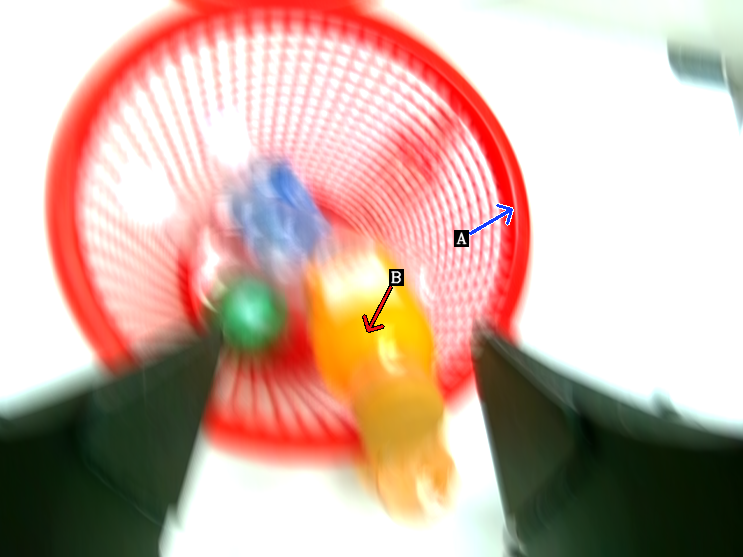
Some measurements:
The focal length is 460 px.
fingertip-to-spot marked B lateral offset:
Right 0.8 centimeters.
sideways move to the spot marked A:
Right 10.1 centimeters.
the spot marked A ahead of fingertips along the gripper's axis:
14.4 centimeters.
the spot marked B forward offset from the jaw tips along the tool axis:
4.2 centimeters.
